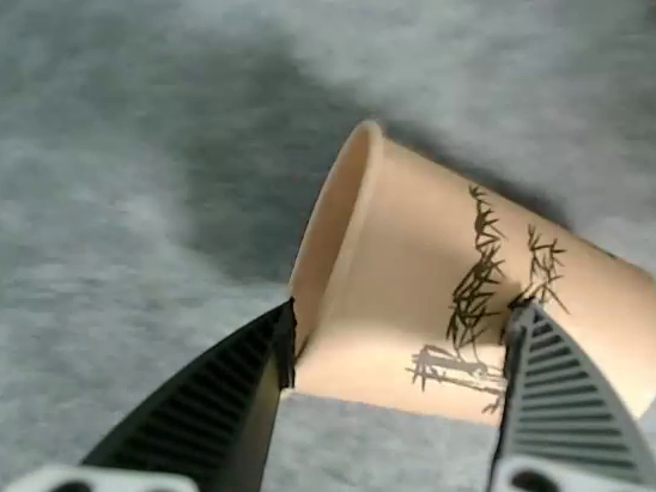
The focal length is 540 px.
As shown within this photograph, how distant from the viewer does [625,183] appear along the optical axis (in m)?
0.15

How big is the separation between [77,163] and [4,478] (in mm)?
125

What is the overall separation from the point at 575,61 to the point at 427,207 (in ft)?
0.20

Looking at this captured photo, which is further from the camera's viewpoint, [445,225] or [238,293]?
[238,293]

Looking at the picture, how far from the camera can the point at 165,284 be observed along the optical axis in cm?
16.4

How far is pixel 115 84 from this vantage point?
142 millimetres

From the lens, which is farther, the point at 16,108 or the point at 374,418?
the point at 374,418

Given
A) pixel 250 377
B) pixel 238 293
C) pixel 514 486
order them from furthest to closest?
pixel 238 293 → pixel 250 377 → pixel 514 486

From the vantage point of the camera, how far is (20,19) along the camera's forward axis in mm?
137

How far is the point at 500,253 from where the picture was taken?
12.4 centimetres

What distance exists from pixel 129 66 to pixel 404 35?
0.07 meters

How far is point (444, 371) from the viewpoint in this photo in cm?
12.2

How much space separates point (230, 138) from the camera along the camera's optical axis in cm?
14.8

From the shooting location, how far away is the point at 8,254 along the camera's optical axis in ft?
0.53

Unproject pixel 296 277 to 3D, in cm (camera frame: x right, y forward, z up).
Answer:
(-0.9, 15.7, -0.9)

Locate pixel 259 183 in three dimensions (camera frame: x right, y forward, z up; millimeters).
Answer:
(-20, 152, 18)

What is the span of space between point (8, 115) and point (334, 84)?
9.0cm

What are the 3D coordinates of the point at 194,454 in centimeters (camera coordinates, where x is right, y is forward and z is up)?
(-2.1, 8.7, -3.3)

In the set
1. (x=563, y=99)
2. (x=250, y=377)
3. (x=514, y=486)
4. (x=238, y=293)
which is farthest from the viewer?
(x=238, y=293)

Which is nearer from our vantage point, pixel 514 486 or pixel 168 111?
pixel 514 486

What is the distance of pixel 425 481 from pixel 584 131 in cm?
12.7

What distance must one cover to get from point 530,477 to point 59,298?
0.475 ft

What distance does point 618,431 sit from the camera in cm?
8.3
